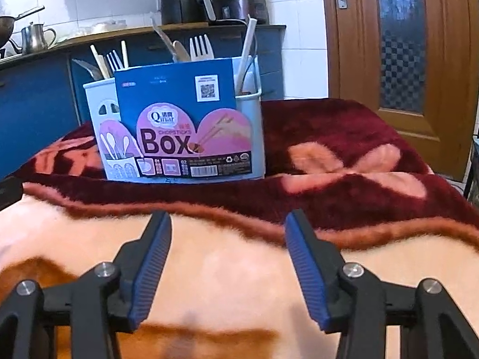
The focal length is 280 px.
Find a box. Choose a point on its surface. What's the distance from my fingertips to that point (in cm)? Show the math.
Where the fingertips would meet: pixel (228, 222), depth ≈ 12.9 cm
Box: pixel (171, 121), depth ≈ 26.0 cm
Forward = object depth - fingertip depth = 26.0 - 12.9 = 13.1 cm
Right of the fingertips ≈ -5.3 cm
Down from the fingertips ≈ -5.8 cm
Total distance = √(forward² + right² + down²) = √(13.1² + (-5.3)² + (-5.8)²) = 15.3 cm
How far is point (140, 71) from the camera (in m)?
0.26
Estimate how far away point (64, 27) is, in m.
1.07
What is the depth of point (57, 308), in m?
0.06
